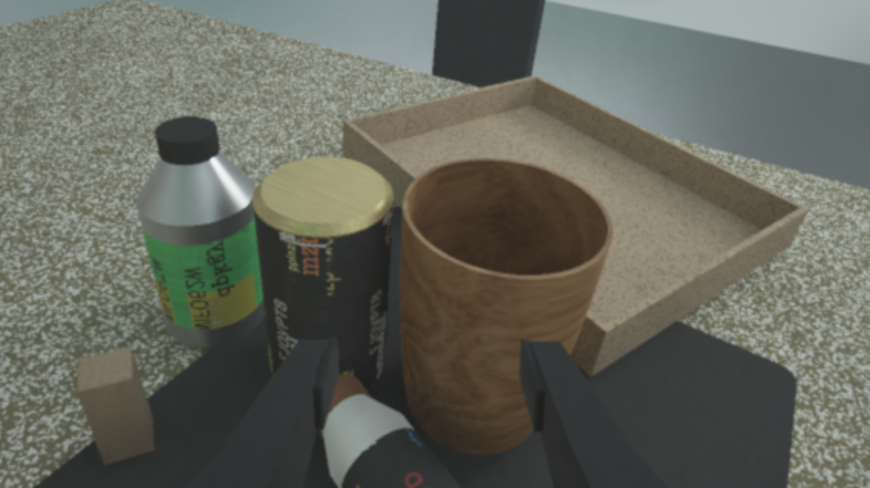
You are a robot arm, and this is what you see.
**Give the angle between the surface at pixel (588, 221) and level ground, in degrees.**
90°

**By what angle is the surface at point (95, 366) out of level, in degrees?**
0°

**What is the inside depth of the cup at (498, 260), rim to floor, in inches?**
4.9 inches

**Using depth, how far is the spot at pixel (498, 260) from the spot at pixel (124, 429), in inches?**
8.1 inches

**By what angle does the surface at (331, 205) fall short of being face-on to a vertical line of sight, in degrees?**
0°

